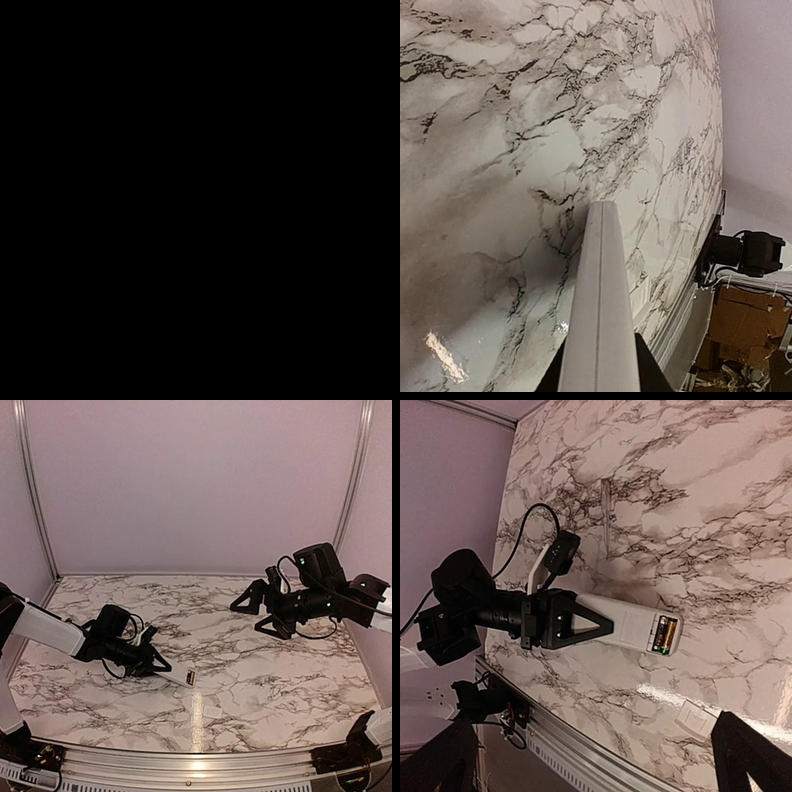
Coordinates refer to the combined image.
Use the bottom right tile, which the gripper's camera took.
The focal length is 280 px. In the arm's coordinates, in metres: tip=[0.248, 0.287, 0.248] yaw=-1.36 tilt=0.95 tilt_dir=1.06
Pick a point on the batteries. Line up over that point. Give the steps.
Batteries: at (664, 634)
Where the gripper would land: (755, 657)
Offset right in the image ~ -0.106 m
Offset up in the image ~ 0.028 m
Image right, in the arm's axes = (cos(yaw), sin(yaw)) = (cos(-1.36), sin(-1.36)) = (0.209, -0.978)
Image up, in the arm's axes = (-sin(yaw), cos(yaw)) = (0.978, 0.209)
Move = offset right * image right + offset up * image up = -0.106 * (0.209, -0.978) + 0.028 * (0.978, 0.209) = (0.005, 0.110) m
New position = tip + move = (0.248, 0.287) + (0.005, 0.110) = (0.253, 0.397) m
Distance to move = sqrt(0.005**2 + 0.110**2) = 0.110 m
Already lined up (within 0.02 m)? 0.110 >= 0.02, so no
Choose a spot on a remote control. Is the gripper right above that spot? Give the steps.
Remote control: at (630, 624)
Where the gripper would land: (755, 657)
Offset right in the image ~ -0.139 m
Offset up in the image ~ 0.041 m
Image right, in the arm's axes = (cos(yaw), sin(yaw)) = (cos(-1.36), sin(-1.36)) = (0.209, -0.978)
Image up, in the arm's axes = (-sin(yaw), cos(yaw)) = (0.978, 0.209)
Move = offset right * image right + offset up * image up = -0.139 * (0.209, -0.978) + 0.041 * (0.978, 0.209) = (0.011, 0.145) m
New position = tip + move = (0.248, 0.287) + (0.011, 0.145) = (0.259, 0.432) m
Distance to move = sqrt(0.011**2 + 0.145**2) = 0.145 m
Lined up (within 0.02 m)? 0.145 >= 0.02, so no
